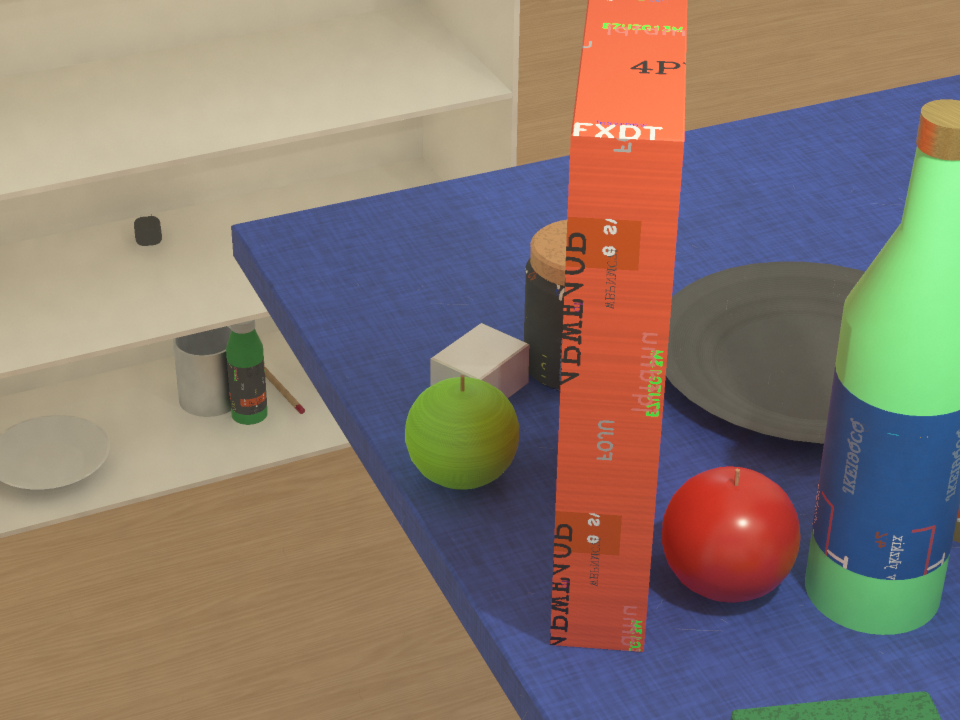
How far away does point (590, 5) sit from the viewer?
38.06 inches

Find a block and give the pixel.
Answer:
(484, 360)

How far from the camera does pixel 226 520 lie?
216.7cm

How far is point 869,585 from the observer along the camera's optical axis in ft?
3.361

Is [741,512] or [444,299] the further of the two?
[444,299]

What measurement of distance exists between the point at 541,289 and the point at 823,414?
0.646ft

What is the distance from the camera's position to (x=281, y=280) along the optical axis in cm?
133.4

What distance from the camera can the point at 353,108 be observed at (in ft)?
6.793

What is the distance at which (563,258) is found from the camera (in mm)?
1179

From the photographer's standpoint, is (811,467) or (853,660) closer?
(853,660)

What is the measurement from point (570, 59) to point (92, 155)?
1.332m

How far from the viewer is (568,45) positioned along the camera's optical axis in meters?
3.198

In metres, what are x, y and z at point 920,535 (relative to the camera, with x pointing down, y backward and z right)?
(0.093, -1.003, 0.234)

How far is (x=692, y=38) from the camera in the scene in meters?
3.225

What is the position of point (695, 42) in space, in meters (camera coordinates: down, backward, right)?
(-0.539, -3.212, 0.366)

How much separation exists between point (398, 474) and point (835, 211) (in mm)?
451

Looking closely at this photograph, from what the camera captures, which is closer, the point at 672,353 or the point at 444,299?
the point at 672,353

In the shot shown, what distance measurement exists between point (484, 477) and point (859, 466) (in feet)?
0.774
